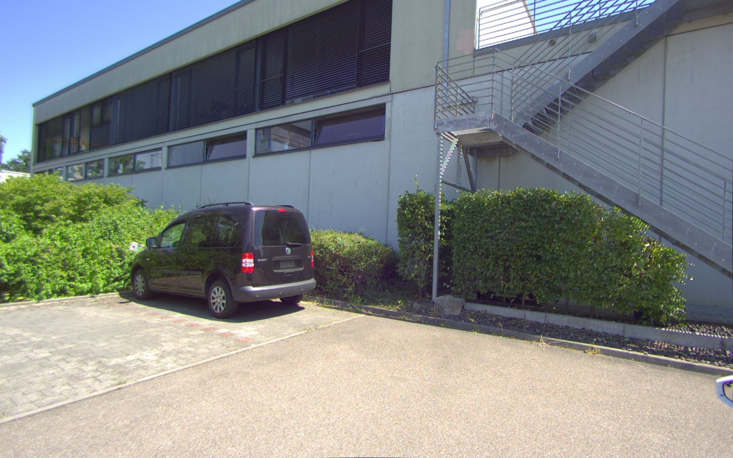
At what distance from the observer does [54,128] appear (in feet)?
76.7

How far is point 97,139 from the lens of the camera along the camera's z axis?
66.5 feet

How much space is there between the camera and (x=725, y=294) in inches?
247

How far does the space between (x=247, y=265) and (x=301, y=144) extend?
21.8 feet

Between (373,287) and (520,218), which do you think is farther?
(373,287)

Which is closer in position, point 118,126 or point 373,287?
point 373,287

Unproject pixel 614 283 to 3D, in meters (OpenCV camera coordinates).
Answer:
(3.44, 0.70, 5.27)

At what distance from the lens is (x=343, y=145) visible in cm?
1082

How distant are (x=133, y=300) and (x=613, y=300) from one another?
834 centimetres

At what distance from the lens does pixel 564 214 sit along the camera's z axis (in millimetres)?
5607

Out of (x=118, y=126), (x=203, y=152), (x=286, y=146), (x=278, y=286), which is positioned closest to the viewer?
(x=278, y=286)

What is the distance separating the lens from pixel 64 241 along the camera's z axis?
7.69m

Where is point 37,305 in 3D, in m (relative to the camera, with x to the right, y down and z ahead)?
(-5.68, 1.21, 6.42)

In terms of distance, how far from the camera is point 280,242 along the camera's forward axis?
20.7 feet

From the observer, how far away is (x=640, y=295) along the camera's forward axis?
16.8 feet

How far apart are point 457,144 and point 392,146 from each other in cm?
250

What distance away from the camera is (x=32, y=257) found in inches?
282

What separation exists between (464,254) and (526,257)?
3.26 feet

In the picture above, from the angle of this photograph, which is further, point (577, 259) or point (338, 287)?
point (338, 287)

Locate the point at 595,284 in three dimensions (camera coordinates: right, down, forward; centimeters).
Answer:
(326, 74, 542)

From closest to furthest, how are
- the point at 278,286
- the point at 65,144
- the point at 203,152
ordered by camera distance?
the point at 278,286 < the point at 203,152 < the point at 65,144

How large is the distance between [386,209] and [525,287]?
466 centimetres

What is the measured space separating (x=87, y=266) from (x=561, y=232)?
29.6 feet
